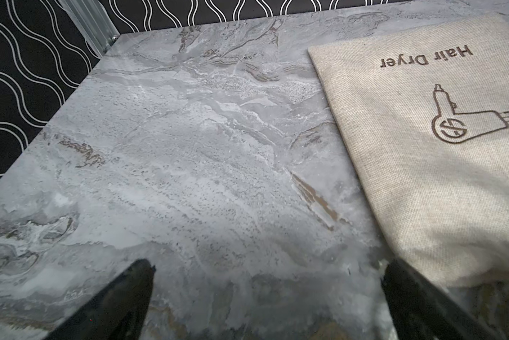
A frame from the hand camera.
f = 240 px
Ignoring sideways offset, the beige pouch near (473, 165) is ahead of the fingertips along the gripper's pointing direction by 8.6 cm.
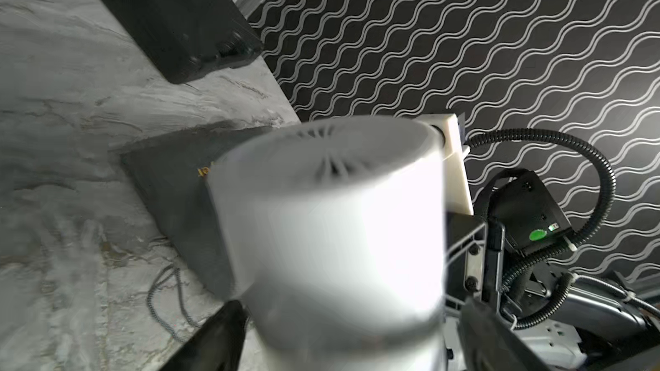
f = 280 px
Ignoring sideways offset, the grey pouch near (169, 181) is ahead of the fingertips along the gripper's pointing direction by 22.1 cm.
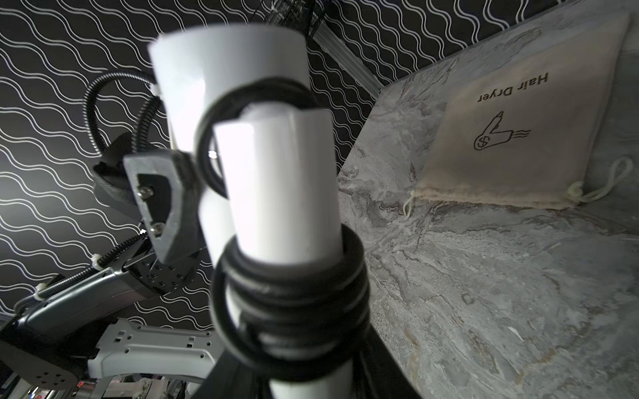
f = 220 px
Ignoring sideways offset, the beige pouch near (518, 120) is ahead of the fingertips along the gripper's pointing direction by 27.2 cm.
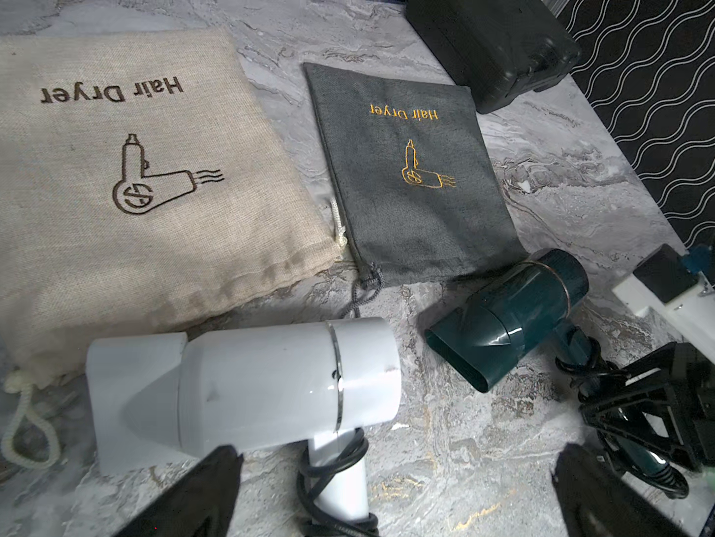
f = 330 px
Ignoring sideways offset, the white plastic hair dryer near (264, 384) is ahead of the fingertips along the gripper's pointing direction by 7.0 cm.
